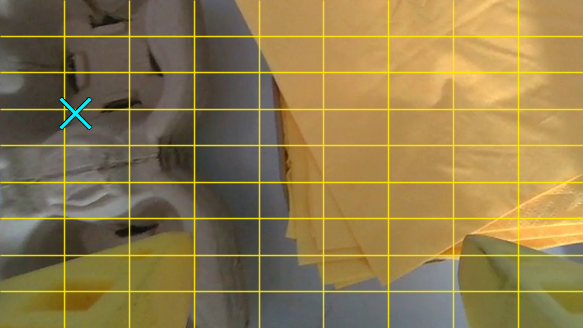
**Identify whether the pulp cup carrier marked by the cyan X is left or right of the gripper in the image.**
left

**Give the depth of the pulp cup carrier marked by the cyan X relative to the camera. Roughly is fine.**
216 mm

